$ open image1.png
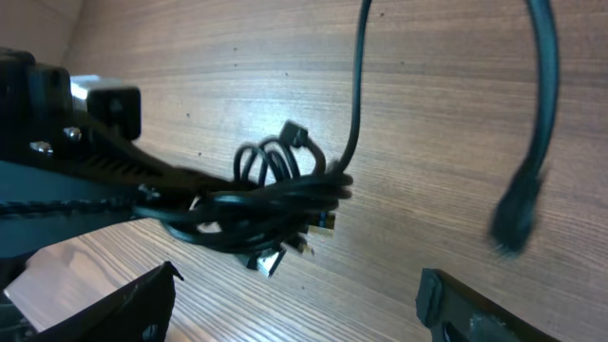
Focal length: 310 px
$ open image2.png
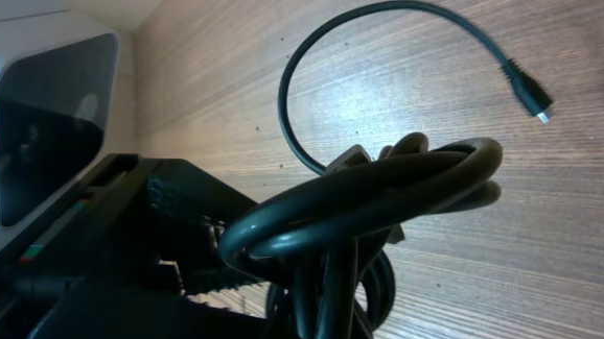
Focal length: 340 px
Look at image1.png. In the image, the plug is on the right.
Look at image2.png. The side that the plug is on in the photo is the right.
